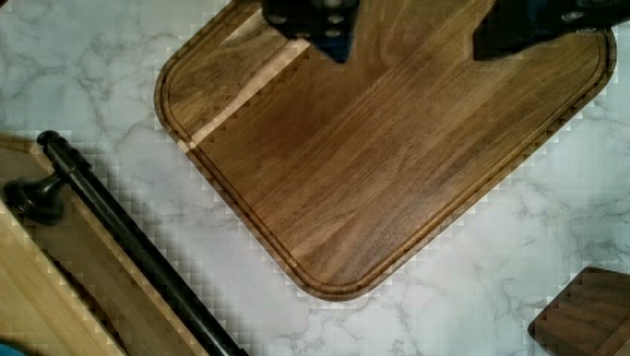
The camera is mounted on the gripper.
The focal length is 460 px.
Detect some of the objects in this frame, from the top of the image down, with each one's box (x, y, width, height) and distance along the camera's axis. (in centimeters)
wooden cutting board: [155, 0, 460, 300], 44.8 cm
wooden box with black handle: [0, 135, 208, 221], 34.3 cm
dark wooden block: [529, 267, 101, 89], 36.9 cm

